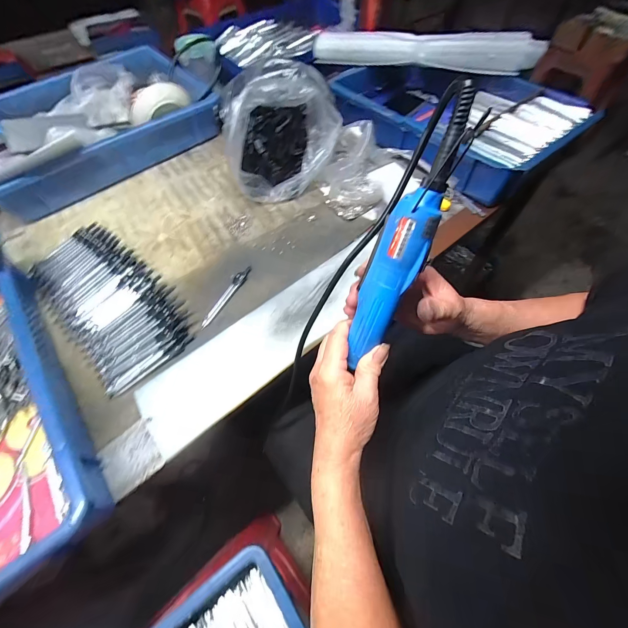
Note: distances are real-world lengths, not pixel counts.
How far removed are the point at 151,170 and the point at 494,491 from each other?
0.705 meters

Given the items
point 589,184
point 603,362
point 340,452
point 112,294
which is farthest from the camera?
point 589,184

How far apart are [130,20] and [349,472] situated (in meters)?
2.316

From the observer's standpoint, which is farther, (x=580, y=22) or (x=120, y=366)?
(x=580, y=22)

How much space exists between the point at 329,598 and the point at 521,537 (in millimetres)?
144

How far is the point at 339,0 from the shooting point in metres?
0.698

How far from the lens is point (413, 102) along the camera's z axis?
27.28 inches

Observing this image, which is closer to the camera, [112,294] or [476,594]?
[476,594]

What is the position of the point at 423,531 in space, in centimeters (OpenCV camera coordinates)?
(7.5, 14.9, 20.3)

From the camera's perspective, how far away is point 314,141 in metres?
0.523

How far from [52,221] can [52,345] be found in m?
0.247

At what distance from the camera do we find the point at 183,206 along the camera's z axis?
53.5cm

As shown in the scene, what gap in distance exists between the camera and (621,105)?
109.8cm

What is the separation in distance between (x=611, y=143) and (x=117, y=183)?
5.895ft

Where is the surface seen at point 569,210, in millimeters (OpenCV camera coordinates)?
(1031, -417, 1200)

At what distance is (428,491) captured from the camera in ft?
0.712

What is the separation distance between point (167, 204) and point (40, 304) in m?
0.246

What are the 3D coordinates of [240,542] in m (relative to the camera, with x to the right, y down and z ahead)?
(-0.165, 0.514, 0.669)

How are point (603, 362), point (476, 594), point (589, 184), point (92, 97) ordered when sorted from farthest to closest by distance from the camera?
point (589, 184) → point (92, 97) → point (603, 362) → point (476, 594)

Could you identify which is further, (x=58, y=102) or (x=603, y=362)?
(x=58, y=102)

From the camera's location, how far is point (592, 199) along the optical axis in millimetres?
1219

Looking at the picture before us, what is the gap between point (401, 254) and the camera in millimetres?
229

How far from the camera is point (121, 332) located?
0.382 meters
